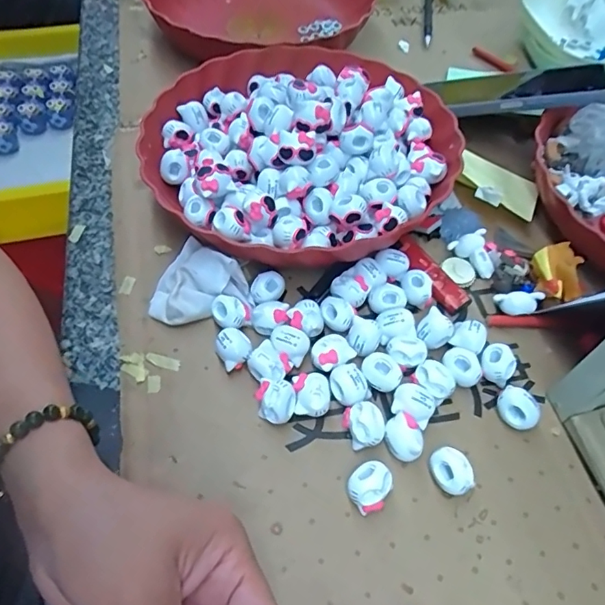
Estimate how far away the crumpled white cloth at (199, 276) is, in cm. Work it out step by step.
Endpoints: (174, 259), (251, 302)
True span ≈ 5.9 cm
Apparent span = √((251 - 174)² + (302 - 259)²) = 88 px
Focal length ≈ 500 px
Depth = focal length × true span / apparent span = 500 × 5.9 / 88 = 33.5 cm
